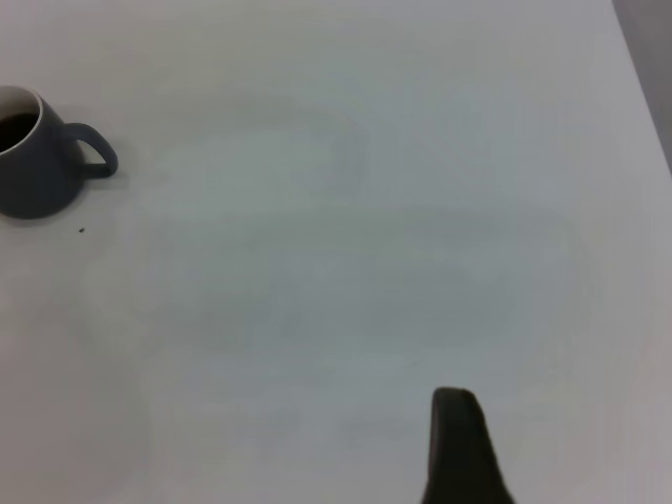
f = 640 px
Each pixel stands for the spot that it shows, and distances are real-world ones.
Tell me the distance between the spot at pixel [359, 254] and the spot at pixel [345, 331].
roughly 73 mm
Has the spot at pixel [345, 331] got more than 1100 mm of space between it and the camera?
no
how far behind the spot at pixel [289, 453], depth-wise, is the spot at pixel [253, 27]?
roughly 228 mm
What is the Euclidean distance between the spot at pixel [125, 375] and the spot at pixel [289, 453]?
roughly 143 mm
